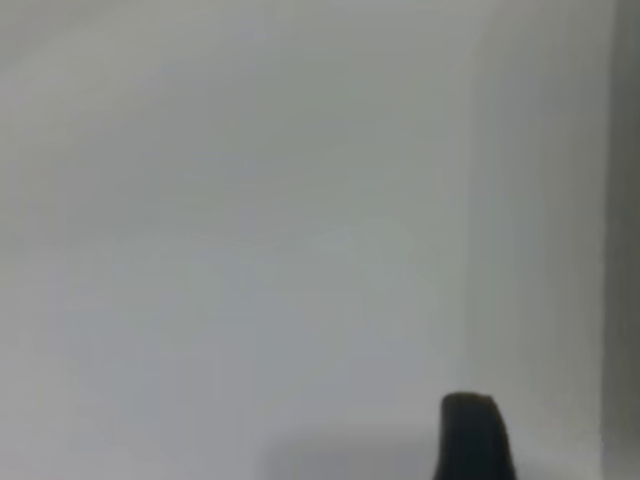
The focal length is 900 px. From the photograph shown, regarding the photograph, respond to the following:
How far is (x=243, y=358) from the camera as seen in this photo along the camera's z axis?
0.435 meters

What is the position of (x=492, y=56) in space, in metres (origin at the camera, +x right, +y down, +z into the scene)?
(0.089, -0.095, 0.467)

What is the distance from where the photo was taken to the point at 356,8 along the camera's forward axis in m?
0.484

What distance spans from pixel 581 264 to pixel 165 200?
0.688 ft

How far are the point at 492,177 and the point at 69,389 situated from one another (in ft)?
0.757

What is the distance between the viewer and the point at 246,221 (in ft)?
1.494

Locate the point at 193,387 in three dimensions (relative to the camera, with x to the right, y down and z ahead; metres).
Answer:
(-0.060, 0.071, 0.434)

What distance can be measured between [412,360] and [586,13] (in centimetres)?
20.3

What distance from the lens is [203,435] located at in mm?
426

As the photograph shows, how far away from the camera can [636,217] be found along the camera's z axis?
435mm

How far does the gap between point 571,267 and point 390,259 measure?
87 mm

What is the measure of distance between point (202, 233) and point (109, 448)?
0.112 meters

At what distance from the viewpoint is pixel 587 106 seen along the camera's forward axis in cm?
45.4

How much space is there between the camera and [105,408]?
0.435 metres

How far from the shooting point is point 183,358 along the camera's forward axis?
438 mm

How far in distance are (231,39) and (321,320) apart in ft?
0.531

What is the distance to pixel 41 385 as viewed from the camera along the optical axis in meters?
0.442

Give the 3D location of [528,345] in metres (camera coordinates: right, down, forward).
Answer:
(0.099, 0.050, 0.422)
